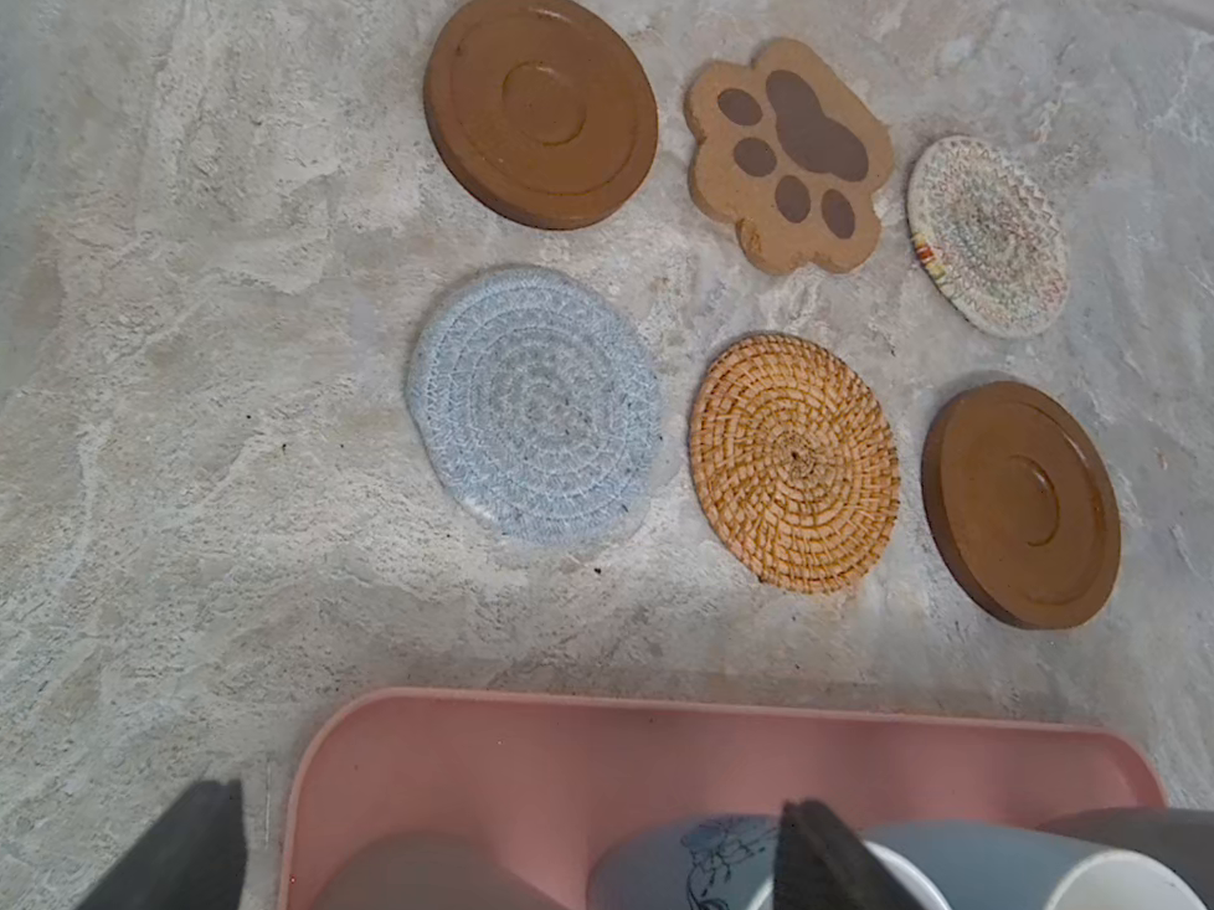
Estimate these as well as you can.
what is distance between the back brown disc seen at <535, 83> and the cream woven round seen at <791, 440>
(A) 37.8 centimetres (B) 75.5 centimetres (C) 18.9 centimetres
(C) 18.9 centimetres
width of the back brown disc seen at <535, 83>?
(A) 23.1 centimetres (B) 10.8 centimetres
(B) 10.8 centimetres
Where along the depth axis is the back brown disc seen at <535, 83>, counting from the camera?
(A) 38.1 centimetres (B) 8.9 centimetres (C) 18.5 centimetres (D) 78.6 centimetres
(A) 38.1 centimetres
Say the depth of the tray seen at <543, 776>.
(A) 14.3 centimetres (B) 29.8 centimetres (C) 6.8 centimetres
(B) 29.8 centimetres
